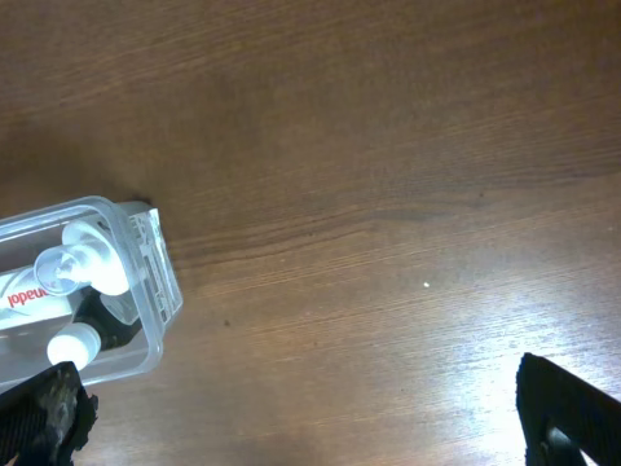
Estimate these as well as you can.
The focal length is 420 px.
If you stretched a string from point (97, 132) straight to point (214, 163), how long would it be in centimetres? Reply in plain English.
The real-world distance between point (97, 132) and point (214, 163) is approximately 11.1cm.
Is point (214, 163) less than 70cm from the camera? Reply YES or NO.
YES
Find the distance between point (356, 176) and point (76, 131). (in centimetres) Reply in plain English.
The real-world distance between point (356, 176) and point (76, 131) is approximately 25.7cm.
